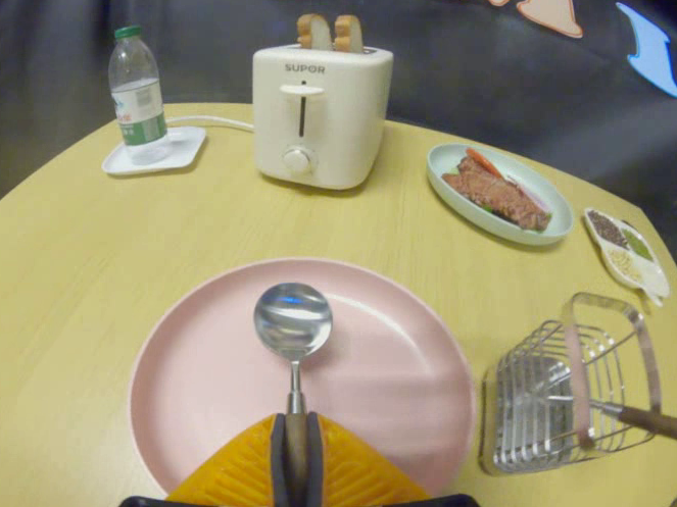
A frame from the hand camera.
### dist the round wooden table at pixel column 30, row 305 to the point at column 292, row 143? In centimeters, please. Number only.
32.9

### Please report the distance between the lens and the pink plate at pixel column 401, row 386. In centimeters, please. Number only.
20.9

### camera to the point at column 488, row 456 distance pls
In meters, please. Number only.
0.175

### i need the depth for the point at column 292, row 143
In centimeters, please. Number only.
32.6

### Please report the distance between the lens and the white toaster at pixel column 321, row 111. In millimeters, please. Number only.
293

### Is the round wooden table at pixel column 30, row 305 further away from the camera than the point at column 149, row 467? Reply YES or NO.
YES.

